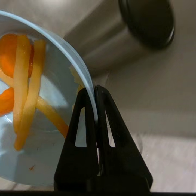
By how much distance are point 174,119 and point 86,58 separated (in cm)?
32.8

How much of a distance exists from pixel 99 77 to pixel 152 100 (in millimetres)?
287

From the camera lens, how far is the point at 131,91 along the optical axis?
58.0 cm

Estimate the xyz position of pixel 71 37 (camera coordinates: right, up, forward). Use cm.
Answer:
(-9.7, 21.8, 62.4)

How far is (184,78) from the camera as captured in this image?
43.8cm

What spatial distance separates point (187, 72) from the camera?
1.436ft

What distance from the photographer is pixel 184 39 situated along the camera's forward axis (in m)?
0.490

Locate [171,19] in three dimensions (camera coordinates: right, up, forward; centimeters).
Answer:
(19.9, 21.6, 50.6)

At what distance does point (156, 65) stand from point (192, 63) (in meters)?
0.113

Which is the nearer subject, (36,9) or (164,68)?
(164,68)

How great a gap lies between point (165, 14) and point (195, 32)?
0.303ft

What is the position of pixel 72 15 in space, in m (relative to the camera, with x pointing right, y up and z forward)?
(-0.102, 0.333, 0.701)

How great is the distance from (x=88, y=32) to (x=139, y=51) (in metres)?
0.160

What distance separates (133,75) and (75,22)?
1.060ft

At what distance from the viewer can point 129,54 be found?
52.5 centimetres

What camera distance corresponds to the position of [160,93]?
1.568 feet

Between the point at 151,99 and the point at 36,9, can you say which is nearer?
the point at 151,99

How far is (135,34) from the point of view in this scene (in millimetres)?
442

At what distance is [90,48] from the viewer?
55.9 centimetres

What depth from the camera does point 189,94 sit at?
0.411 m

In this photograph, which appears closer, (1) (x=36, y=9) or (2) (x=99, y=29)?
(2) (x=99, y=29)
